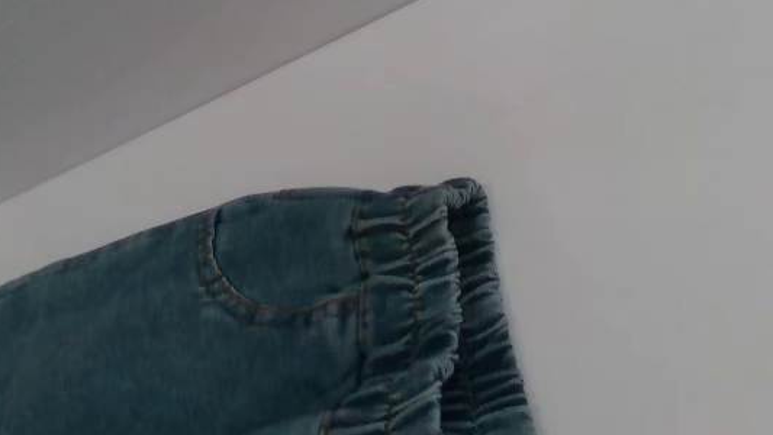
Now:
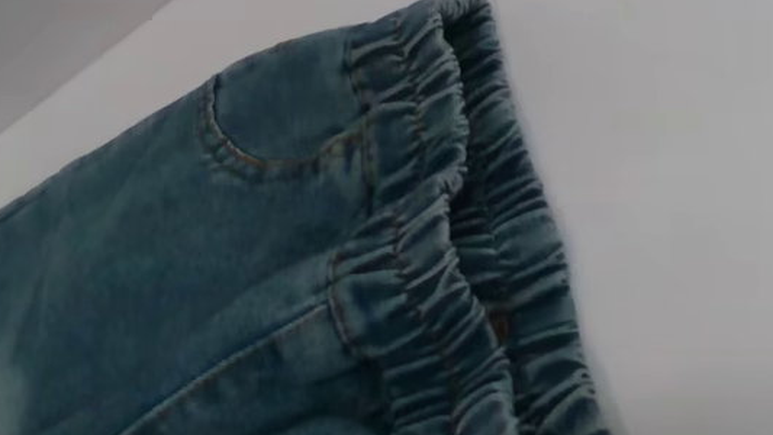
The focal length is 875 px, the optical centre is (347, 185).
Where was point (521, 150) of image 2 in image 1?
[506, 343]
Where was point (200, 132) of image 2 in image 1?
[197, 264]
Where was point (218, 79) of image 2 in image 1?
[219, 214]
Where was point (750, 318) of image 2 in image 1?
out of view
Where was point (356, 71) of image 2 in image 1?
[359, 240]
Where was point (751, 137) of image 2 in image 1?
[715, 376]
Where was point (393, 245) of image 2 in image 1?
[385, 422]
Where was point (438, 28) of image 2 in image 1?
[444, 218]
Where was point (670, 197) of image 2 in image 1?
[639, 418]
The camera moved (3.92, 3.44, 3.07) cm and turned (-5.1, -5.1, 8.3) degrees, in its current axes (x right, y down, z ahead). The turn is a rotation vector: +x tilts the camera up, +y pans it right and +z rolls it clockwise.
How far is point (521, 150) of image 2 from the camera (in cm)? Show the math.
In image 1: (506, 343)
Lens distortion: small
Without the rotation = (506, 343) rotated by (5.1, 5.1, -8.3) degrees = (601, 236)
Shift in y = 236 - 150 = 86 px
Pixels from centre = 236 - 185 = 51 px
Depth = (focal length * move down - pixels from centre * move ahead) / shift = (875 * 3.44 - 51 * 3.07) / 86 = (3010 - 156.57) / 86 = 2853.43 / 86 = 33.2 cm
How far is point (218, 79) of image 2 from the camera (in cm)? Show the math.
In image 1: (219, 214)
Lens distortion: small
Without the rotation = (219, 214) rotated by (5.1, 5.1, -8.3) degrees = (297, 149)
Shift in x = 297 - 218 = 79 px
Pixels from centre = 297 - 347 = -50 px
Depth = (focal length * move right - pixels from centre * move ahead) / shift = (875 * 3.92 - (-50) * 3.07) / 79 = (3430 - (-153.5)) / 79 = 3583.5 / 79 = 45.4 cm
